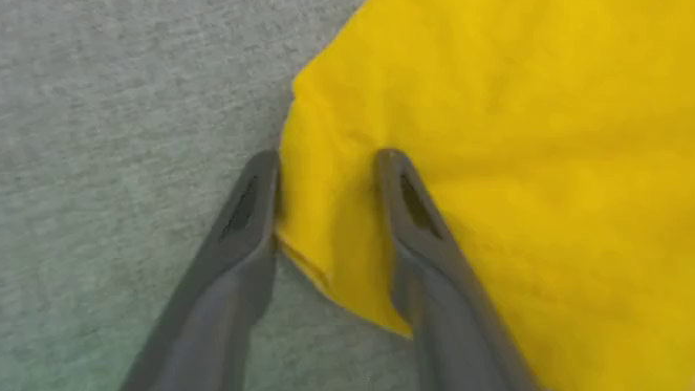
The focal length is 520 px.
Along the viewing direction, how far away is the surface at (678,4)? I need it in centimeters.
10.7
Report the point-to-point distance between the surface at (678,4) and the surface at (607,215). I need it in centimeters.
4.7
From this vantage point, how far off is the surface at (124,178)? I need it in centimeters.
8.8
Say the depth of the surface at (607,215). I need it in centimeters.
10.5
